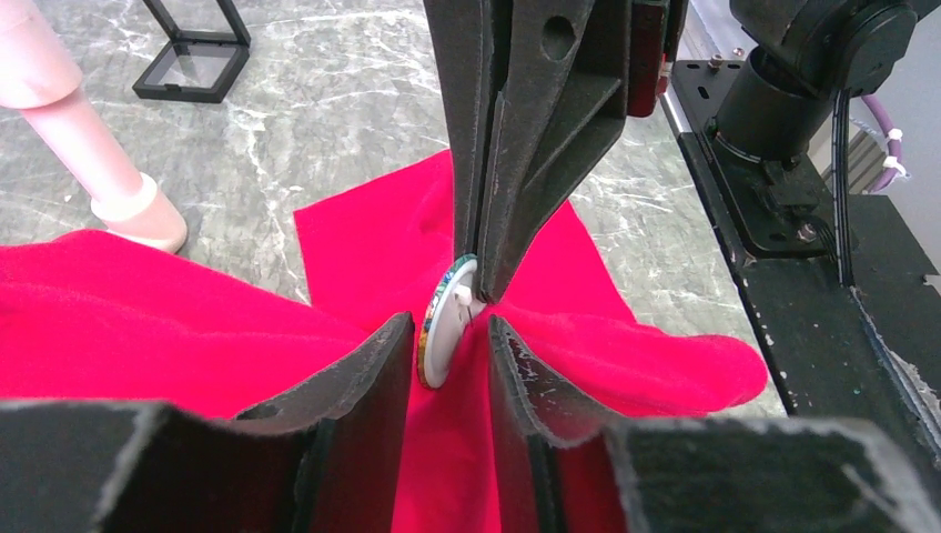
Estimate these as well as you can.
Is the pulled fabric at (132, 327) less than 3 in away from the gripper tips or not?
no
